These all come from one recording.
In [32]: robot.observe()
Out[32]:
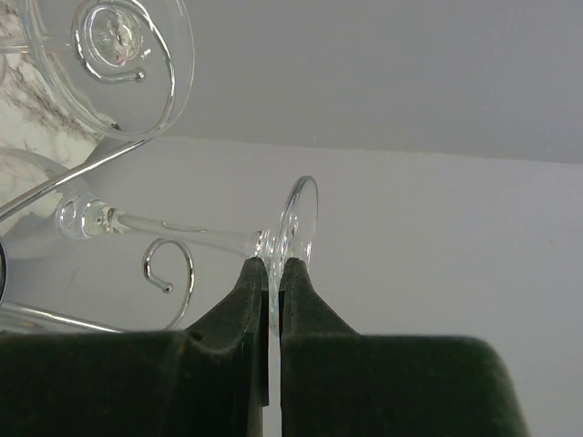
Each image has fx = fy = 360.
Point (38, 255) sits 47.3 cm from the camera.
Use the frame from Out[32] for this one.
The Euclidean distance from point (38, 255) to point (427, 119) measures 53.5 cm.
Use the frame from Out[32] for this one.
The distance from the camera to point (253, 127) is 52.1 cm.
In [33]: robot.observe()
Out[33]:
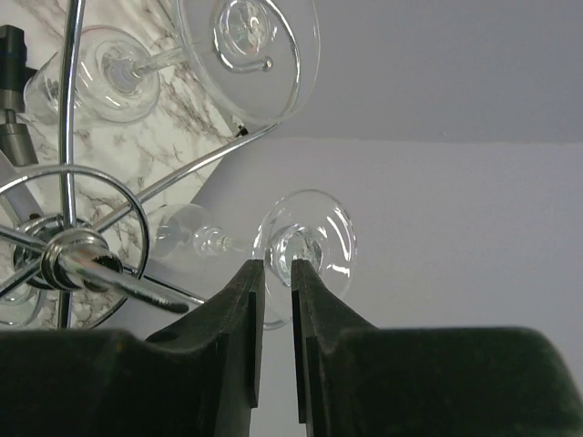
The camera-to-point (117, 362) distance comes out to 3.7 cm.
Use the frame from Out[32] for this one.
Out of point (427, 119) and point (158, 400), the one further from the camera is point (427, 119).
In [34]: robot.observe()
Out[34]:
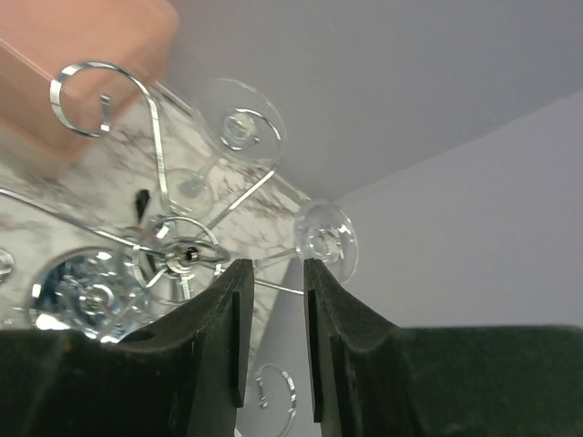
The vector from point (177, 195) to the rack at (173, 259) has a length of 38.3 cm.
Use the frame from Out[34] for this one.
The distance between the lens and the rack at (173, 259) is 22.2 cm.
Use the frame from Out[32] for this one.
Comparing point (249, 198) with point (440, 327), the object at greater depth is point (249, 198).
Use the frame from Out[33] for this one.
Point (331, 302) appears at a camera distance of 9.5 cm.
